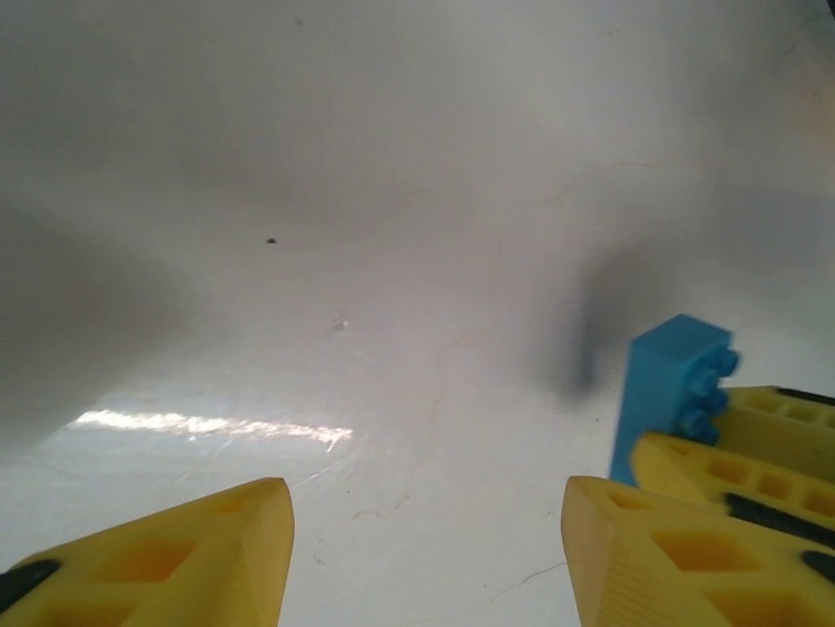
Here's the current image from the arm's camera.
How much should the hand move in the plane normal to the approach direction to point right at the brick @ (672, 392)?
Right 79 mm, then down 21 mm.
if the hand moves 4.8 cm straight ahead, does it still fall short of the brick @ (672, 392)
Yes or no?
Yes.
